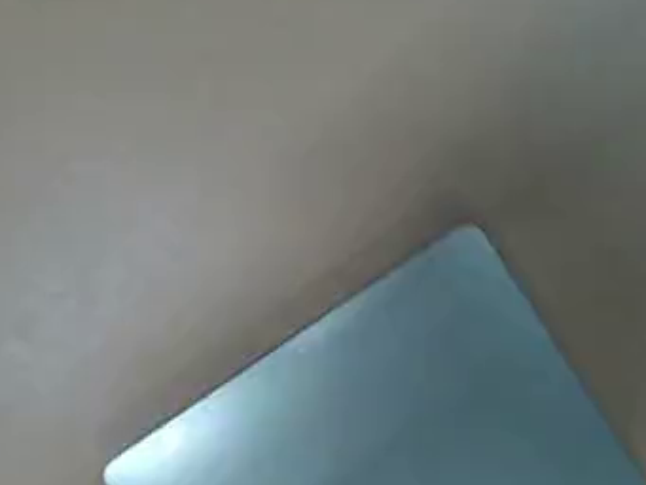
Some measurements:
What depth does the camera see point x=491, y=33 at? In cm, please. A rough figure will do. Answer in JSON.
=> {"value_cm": 35}
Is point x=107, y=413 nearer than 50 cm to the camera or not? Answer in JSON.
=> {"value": true}
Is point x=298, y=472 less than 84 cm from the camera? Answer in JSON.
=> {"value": true}
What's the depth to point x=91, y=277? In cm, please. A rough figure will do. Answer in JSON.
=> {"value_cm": 34}
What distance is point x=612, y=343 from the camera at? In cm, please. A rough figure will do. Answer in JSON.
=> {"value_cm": 35}
